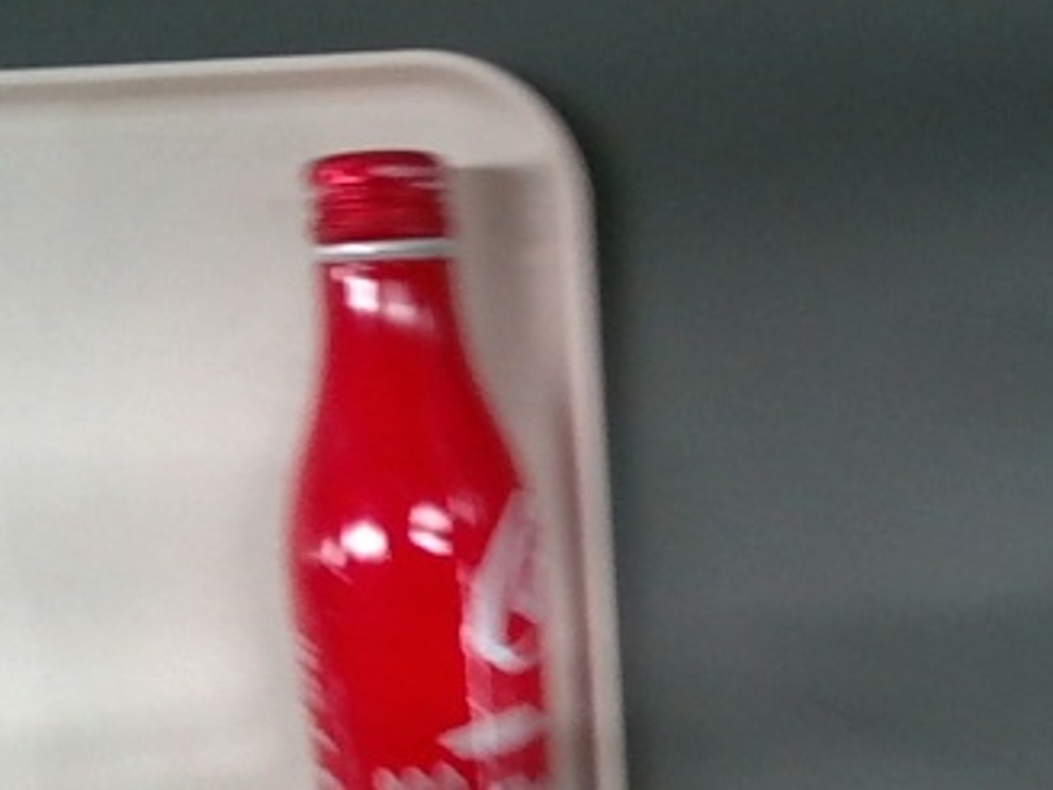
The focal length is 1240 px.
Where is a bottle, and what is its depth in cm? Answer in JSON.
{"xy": [415, 570], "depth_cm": 24.2}
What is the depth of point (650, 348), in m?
0.28
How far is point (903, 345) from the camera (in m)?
0.28
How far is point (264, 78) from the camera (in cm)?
27.2
